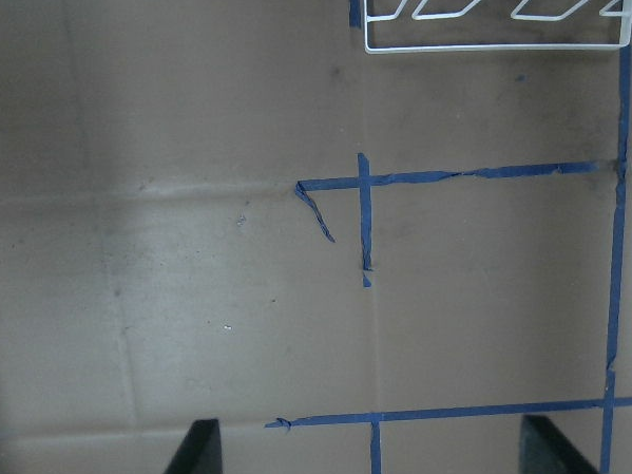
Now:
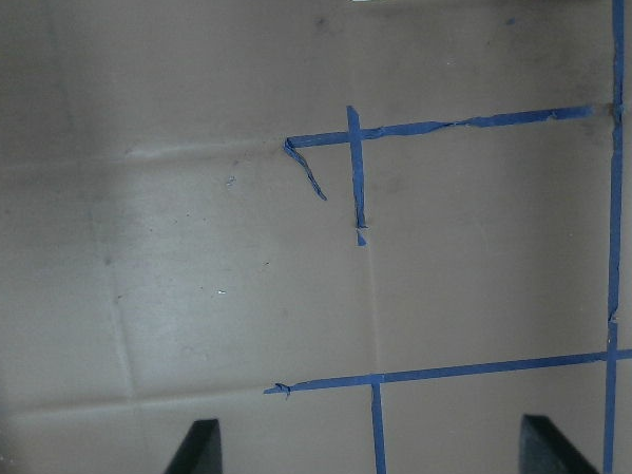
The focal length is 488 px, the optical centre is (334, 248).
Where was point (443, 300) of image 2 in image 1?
[445, 343]
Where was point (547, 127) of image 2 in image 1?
[552, 180]
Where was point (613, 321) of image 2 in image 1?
[611, 369]
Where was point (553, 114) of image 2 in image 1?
[558, 168]
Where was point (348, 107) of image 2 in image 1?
[359, 154]
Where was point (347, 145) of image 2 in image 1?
[356, 190]
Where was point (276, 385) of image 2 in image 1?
[277, 420]
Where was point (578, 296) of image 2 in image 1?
[577, 344]
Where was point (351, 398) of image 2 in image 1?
[351, 435]
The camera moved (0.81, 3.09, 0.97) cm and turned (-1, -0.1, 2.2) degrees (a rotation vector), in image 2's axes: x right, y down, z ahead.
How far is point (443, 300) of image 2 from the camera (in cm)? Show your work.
Match in image 1: (445, 343)
Lens distortion: small
Corrected for the turn = (445, 343) rotated by (1, 0.1, -2.2) degrees = (449, 330)
Shift in y = 330 − 300 = 30 px
Pixels from centre = 330 − 248 = 82 px
Depth = (focal length × move down − pixels from centre × move ahead) / shift = (488 × 3.09 − 82 × 0.97) / 30 = (1507.92 − 79.54) / 30 = 1428.38 / 30 = 47.6 cm
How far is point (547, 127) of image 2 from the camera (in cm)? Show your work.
Match in image 1: (552, 180)
Lens distortion: small
Corrected for the turn = (552, 180) rotated by (1, 0.1, -2.2) degrees = (551, 163)
Shift in y = 163 − 127 = 36 px
Pixels from centre = 163 − 248 = -85 px
Depth = (focal length × move down − pixels from centre × move ahead) / shift = (488 × 3.09 − (-85) × 0.97) / 36 = (1507.92 − (-82.45)) / 36 = 1590.37 / 36 = 44.2 cm
